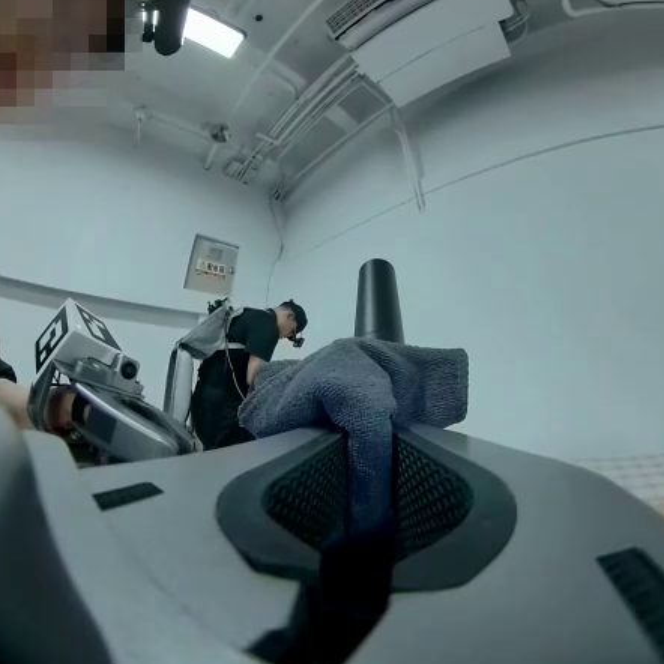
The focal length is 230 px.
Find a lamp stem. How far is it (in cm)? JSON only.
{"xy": [379, 302], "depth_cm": 18.4}
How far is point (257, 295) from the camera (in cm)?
229.5
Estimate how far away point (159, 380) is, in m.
1.58
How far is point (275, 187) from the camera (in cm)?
244.8
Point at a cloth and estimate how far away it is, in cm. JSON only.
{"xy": [356, 386], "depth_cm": 9.2}
